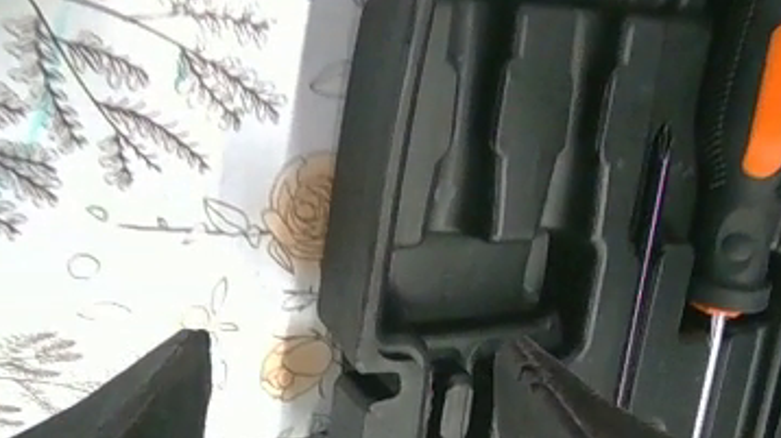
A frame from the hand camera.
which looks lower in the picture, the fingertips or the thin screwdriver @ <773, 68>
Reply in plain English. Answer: The fingertips are lower in the picture.
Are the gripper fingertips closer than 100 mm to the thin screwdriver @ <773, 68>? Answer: No.
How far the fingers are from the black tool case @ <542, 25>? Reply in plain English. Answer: Straight-line range from the fingertips to the black tool case: 82 mm.
